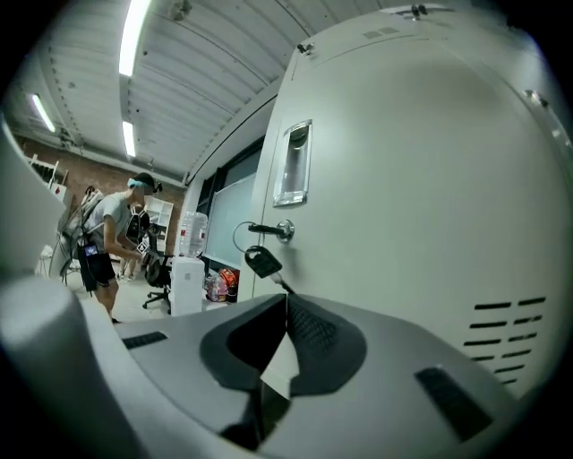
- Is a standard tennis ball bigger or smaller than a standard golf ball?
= A tennis ball is bigger than a golf ball.
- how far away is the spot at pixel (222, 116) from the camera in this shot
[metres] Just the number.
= 1.62
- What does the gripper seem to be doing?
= It seems to be reaching for or handling the keys hanging from the cabinet's lock.
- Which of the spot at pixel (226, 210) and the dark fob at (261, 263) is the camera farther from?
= spot at pixel (226, 210)
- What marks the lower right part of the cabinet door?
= It has rows of short, dark horizontal vent slots.
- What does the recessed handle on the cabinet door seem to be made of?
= Shiny metal
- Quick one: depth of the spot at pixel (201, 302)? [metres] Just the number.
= 1.12
